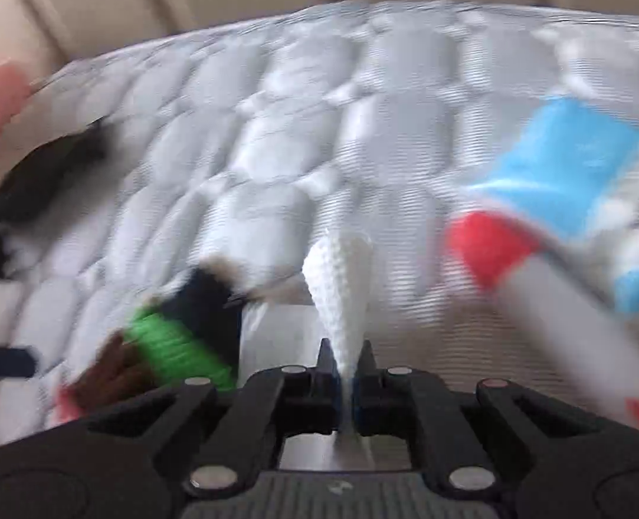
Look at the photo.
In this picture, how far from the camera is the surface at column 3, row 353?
around 25.9 centimeters
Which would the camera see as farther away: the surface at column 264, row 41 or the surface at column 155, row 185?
the surface at column 264, row 41
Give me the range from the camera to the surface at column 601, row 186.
around 15.6 centimeters
